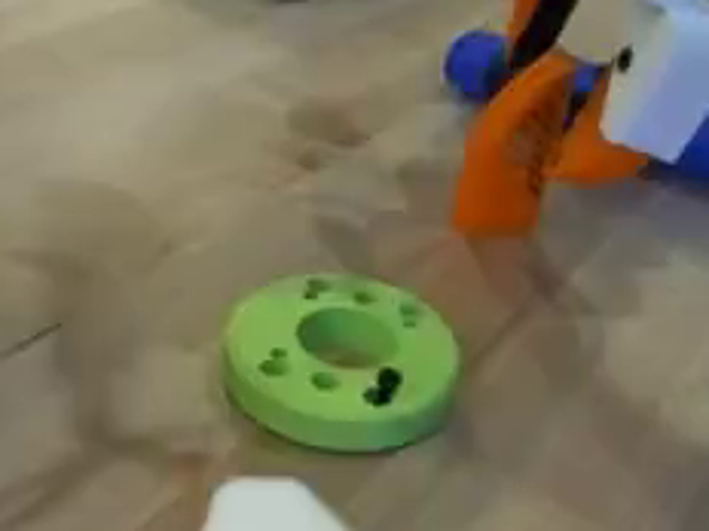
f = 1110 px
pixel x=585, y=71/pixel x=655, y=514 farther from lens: pixel x=585, y=71
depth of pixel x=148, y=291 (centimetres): 46
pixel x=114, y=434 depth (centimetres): 39
